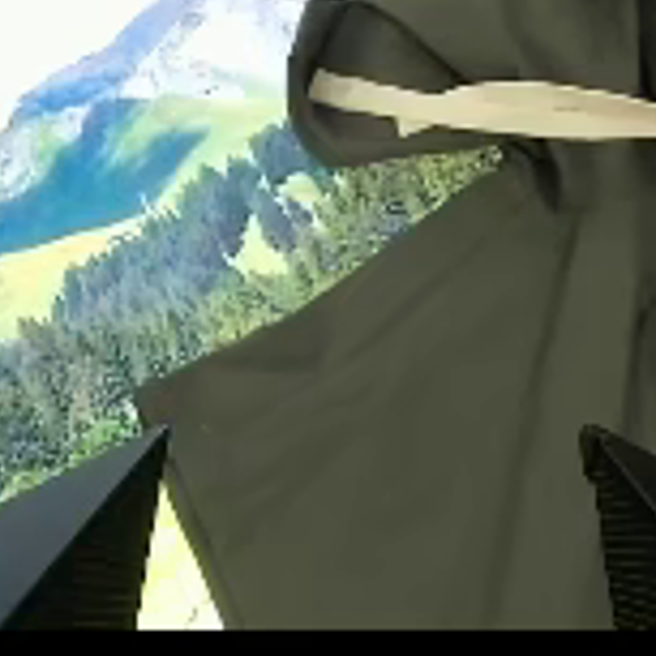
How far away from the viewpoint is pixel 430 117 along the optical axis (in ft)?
1.481

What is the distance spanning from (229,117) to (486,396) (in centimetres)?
18.7

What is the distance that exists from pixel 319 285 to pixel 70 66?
0.591 feet

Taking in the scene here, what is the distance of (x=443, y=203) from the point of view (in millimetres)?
477

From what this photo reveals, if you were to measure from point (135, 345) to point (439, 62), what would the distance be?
18.6 centimetres

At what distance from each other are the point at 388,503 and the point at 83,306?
0.551ft

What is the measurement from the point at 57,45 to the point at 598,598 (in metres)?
0.375

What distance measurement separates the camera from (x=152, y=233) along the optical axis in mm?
490

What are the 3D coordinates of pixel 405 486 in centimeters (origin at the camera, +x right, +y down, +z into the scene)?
(3.3, 6.8, 44.2)

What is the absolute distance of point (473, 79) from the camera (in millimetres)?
439

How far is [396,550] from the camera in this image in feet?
1.425

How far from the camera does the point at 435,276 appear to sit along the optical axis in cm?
46.7

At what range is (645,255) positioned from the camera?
45.9 centimetres

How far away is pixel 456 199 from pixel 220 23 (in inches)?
6.21

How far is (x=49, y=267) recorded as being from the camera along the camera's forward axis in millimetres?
490

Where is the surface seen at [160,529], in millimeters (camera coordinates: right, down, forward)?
(-71, 86, 445)

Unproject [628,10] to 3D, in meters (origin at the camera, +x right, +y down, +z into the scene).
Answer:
(0.127, -0.135, 0.429)

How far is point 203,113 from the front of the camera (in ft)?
1.668
